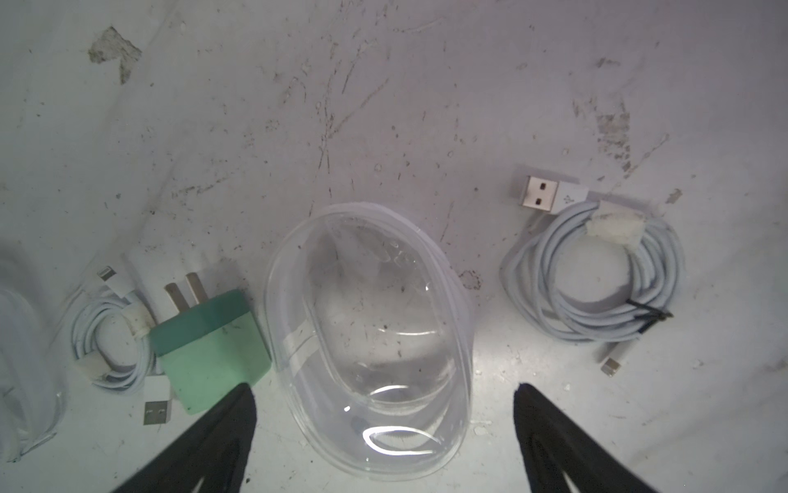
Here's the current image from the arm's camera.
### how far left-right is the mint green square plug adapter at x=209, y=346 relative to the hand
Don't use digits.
left: eight centimetres

